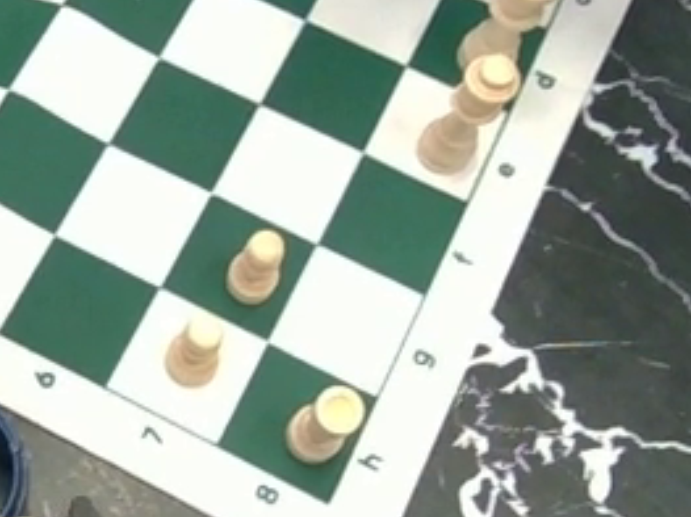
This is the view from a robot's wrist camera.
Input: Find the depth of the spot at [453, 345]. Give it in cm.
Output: The spot at [453, 345] sits about 36.8 cm away.
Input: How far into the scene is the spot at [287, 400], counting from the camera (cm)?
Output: Depth: 34.7 cm.
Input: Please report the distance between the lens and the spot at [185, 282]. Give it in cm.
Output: 35.4 cm from the camera.
